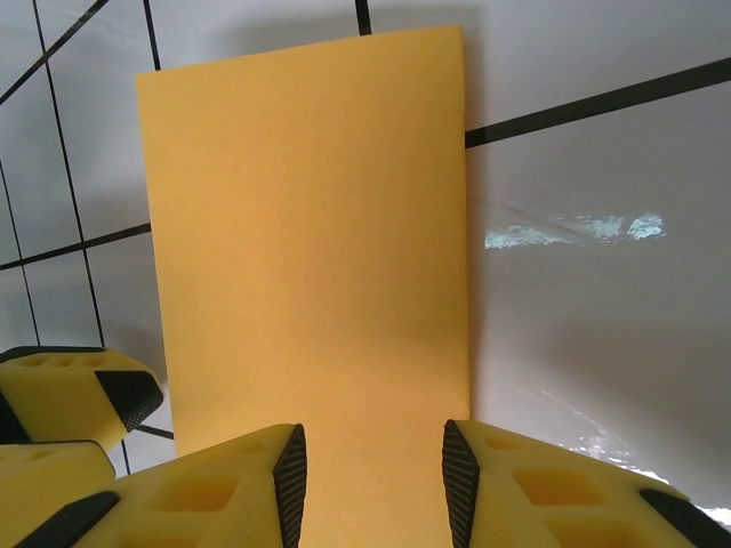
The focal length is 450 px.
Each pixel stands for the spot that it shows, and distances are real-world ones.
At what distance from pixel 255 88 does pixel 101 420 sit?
146 millimetres

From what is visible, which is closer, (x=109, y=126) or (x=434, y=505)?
(x=434, y=505)

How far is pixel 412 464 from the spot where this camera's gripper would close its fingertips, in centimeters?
3.7

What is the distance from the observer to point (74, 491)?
4.97 inches

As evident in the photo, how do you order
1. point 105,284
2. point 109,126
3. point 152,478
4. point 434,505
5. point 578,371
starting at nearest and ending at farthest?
point 152,478 → point 578,371 → point 434,505 → point 109,126 → point 105,284

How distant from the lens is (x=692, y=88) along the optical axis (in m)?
0.083

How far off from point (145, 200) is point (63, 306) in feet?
0.413

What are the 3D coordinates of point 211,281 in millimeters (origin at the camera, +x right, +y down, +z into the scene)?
(-46, 1, 134)

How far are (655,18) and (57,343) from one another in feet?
1.107

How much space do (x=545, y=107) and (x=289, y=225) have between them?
69mm

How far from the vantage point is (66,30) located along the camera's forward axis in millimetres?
218

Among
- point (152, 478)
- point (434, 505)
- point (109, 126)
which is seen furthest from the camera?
point (109, 126)

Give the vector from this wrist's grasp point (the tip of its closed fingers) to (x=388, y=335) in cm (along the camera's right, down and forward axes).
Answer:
(0.4, -2.0, 2.6)

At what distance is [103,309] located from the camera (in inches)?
9.50

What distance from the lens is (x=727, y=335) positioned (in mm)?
86

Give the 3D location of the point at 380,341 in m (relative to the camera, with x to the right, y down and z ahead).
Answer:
(0.004, 0.017, 0.120)

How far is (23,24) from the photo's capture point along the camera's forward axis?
0.800 feet

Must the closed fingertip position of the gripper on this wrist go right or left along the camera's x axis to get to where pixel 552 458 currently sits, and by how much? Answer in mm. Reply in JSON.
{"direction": "right", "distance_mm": 28}

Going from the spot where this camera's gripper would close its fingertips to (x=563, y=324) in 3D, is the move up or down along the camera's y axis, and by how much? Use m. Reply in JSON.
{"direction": "up", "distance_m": 0.024}

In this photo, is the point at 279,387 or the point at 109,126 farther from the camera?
the point at 109,126

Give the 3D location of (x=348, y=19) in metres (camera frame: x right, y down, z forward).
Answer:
(-0.004, -0.072, 0.124)

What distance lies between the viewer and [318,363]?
127 millimetres

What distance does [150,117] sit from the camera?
0.133 metres

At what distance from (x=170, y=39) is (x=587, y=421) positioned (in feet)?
0.623

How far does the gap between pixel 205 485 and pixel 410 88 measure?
94 mm

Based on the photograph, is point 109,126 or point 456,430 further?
point 109,126

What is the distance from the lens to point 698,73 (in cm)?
8.3
